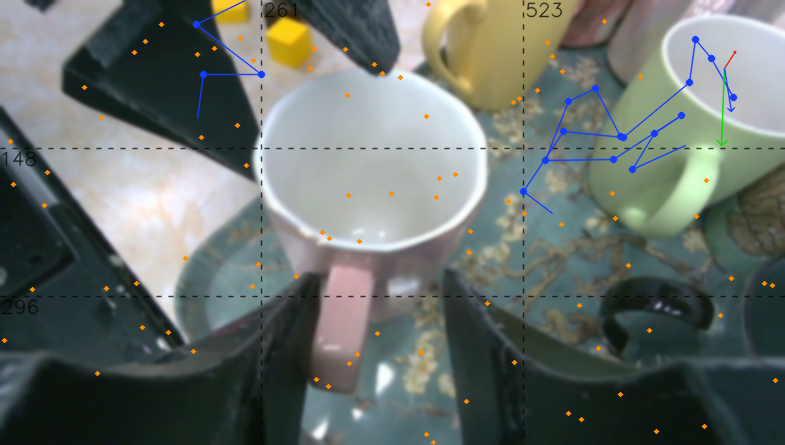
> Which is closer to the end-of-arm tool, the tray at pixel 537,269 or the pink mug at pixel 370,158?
pink mug
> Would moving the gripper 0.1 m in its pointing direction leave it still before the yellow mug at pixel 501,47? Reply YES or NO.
YES
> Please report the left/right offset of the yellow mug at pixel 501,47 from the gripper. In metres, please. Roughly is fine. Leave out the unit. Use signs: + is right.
0.07
